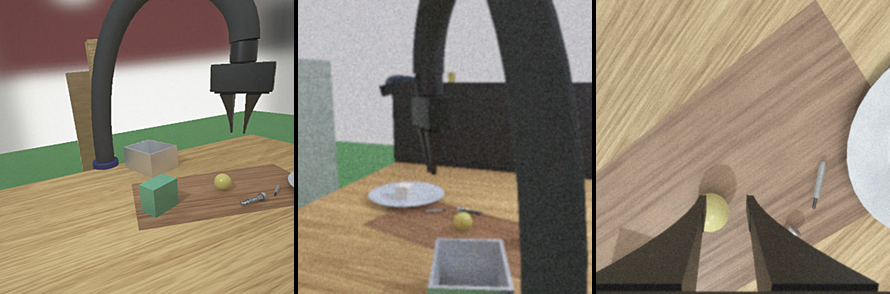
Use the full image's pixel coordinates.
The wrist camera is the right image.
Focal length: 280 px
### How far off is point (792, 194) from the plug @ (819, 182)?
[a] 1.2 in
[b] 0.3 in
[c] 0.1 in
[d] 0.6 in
[a] 1.2 in

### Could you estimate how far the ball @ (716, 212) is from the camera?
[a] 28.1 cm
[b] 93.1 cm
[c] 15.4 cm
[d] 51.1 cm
[a] 28.1 cm

